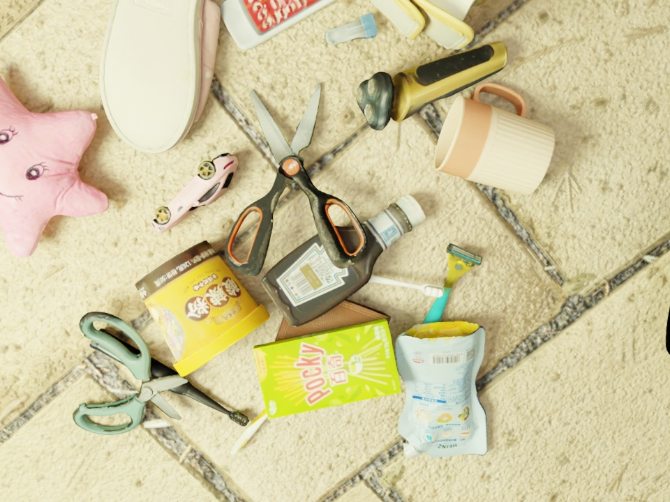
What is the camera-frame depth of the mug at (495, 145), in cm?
69.6
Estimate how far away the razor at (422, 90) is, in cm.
68.8
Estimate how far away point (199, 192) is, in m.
0.697
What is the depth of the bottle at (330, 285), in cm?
72.2
